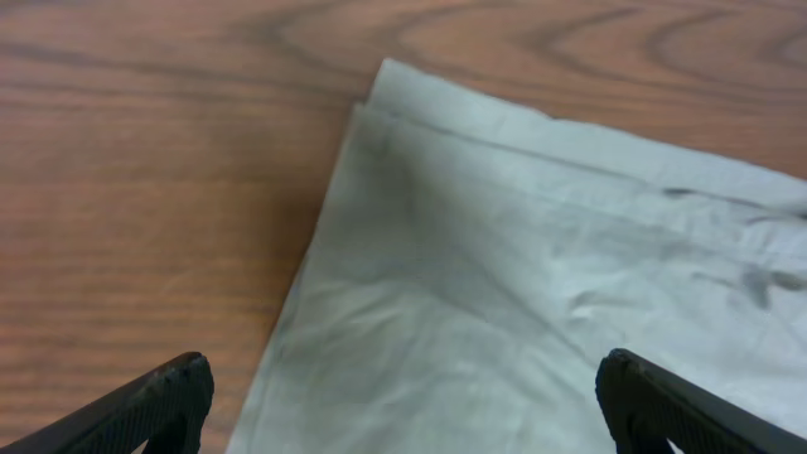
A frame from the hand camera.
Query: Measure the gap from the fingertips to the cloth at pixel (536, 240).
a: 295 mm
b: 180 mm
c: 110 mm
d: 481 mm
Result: b
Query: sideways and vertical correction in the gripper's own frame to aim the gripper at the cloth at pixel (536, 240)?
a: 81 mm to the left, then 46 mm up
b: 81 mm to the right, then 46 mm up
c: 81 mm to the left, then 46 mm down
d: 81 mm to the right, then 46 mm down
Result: d
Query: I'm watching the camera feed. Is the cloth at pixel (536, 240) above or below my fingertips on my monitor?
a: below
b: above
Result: b
